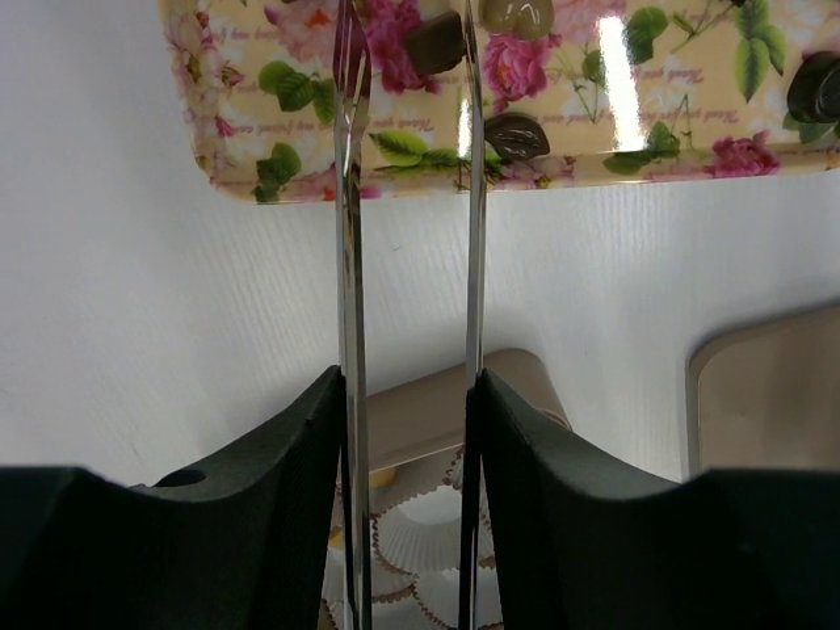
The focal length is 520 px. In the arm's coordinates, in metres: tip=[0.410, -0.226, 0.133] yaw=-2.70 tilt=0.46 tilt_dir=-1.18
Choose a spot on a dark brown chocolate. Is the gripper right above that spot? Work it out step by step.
Dark brown chocolate: pixel (436, 49)
Where the gripper would land: (405, 258)
Gap right in the picture ≈ 0.013 m
Gap up in the picture ≈ 0.092 m
Picture right, in the arm's axes = (cos(yaw), sin(yaw)) = (cos(-2.70), sin(-2.70)) = (-0.904, -0.427)
Picture up, in the arm's axes = (-sin(yaw), cos(yaw)) = (0.427, -0.904)
Move = gap right × picture right + gap up × picture up = 0.013 × (-0.904, -0.427) + 0.092 × (0.427, -0.904) = (0.028, -0.089) m
Target = tip + move = (0.410, -0.226) + (0.028, -0.089) = (0.438, -0.315) m
Length of the move = √(0.028² + (-0.089)²) = 0.093 m
Lined up (within 0.02 m)? 0.093 ≥ 0.02, so no
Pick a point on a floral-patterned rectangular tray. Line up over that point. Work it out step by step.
Floral-patterned rectangular tray: pixel (646, 91)
Where the gripper would land: (405, 258)
Gap right in the picture ≈ 0.103 m
Gap up in the picture ≈ 0.077 m
Picture right, in the arm's axes = (cos(yaw), sin(yaw)) = (cos(-2.70), sin(-2.70)) = (-0.904, -0.427)
Picture up, in the arm's axes = (-sin(yaw), cos(yaw)) = (0.427, -0.904)
Move = gap right × picture right + gap up × picture up = 0.103 × (-0.904, -0.427) + 0.077 × (0.427, -0.904) = (-0.060, -0.114) m
Target = tip + move = (0.410, -0.226) + (-0.060, -0.114) = (0.350, -0.340) m
Length of the move = √((-0.060)² + (-0.114)²) = 0.129 m
Lined up before moving (within 0.02 m)? 0.129 ≥ 0.02, so no
